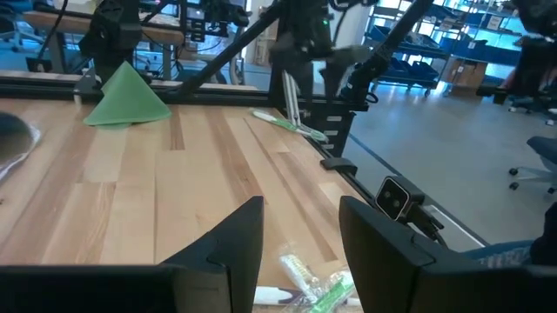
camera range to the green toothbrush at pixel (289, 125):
599 millimeters
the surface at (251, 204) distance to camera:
94 millimeters
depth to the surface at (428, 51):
4460 millimeters
